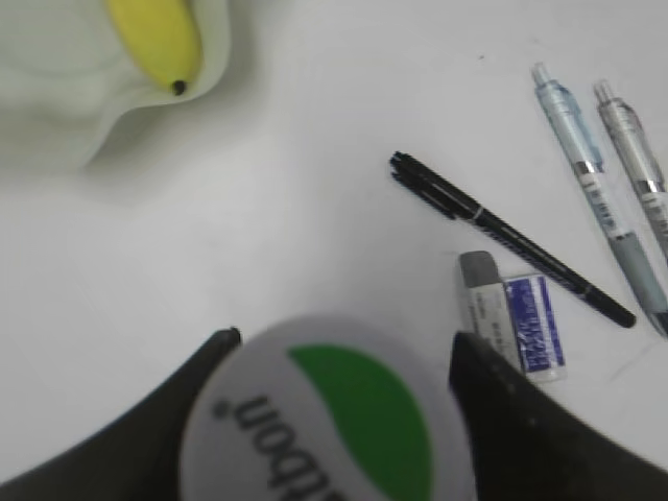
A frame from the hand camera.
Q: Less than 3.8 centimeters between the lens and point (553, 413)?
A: nope
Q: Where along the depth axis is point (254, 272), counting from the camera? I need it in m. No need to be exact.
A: I'd say 0.25 meters.
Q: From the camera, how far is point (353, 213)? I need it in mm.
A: It's roughly 256 millimeters from the lens.
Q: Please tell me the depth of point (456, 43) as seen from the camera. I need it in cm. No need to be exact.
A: I'd estimate 26 centimeters.
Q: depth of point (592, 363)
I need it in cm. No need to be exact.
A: 25 centimeters, roughly.
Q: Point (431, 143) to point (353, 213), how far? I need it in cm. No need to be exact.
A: Roughly 5 centimeters in a straight line.
